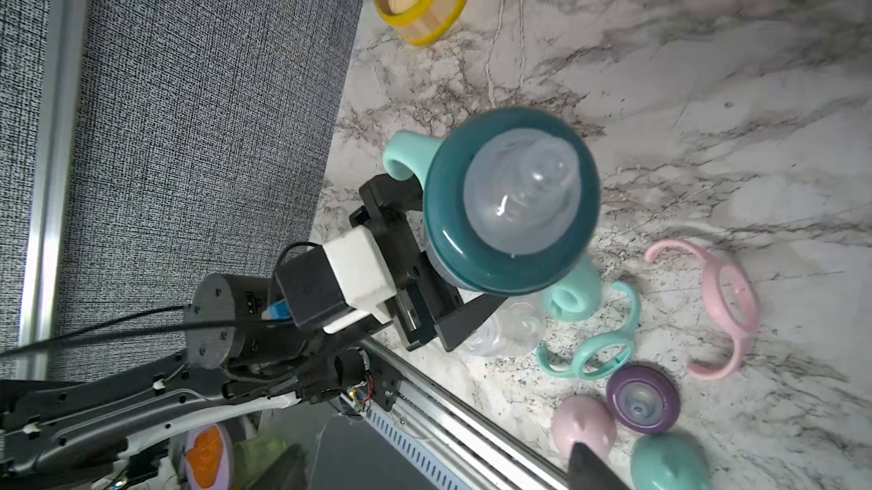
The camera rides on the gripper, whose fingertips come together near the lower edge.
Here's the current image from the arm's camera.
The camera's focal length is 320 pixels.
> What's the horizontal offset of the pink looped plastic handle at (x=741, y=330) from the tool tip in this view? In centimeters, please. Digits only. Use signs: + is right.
26
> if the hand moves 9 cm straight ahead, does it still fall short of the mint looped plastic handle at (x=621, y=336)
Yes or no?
Yes
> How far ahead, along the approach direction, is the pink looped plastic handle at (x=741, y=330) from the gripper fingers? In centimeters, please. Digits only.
17
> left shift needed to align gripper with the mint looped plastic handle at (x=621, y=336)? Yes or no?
No
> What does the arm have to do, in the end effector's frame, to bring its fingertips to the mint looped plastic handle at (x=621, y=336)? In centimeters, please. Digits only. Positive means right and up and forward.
[19, -11, 22]
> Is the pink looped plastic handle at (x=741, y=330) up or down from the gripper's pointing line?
down
